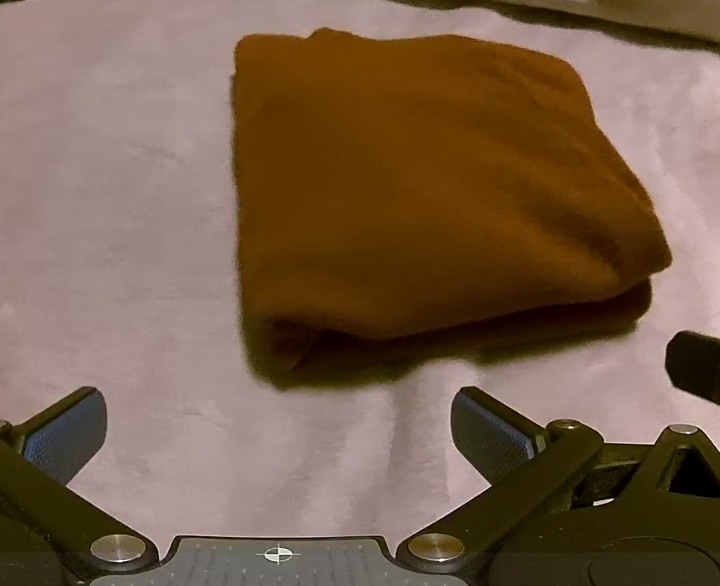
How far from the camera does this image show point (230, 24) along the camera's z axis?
42.0 centimetres

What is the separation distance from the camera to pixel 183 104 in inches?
14.31

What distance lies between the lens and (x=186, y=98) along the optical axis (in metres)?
0.366

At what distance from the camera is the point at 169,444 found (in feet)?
0.798

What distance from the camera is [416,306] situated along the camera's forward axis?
0.820 ft

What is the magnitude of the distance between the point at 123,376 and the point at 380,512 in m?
0.145

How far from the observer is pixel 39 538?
58 mm

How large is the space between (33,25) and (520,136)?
44.8cm

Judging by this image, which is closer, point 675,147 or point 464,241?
point 464,241

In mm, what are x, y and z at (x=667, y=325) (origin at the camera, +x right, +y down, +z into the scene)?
(195, 22, 301)

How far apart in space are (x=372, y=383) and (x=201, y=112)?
0.748ft

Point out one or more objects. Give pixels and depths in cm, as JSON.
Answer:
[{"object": "rust-brown garment", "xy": [434, 196], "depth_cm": 26.4}]

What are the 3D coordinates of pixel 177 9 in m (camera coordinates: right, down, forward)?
(-0.161, -0.262, 0.429)

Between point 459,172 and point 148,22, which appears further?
point 148,22

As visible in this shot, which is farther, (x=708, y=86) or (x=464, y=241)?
(x=708, y=86)

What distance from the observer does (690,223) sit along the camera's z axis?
0.349 metres

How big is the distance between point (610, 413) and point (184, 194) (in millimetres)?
283

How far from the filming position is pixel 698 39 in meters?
0.493
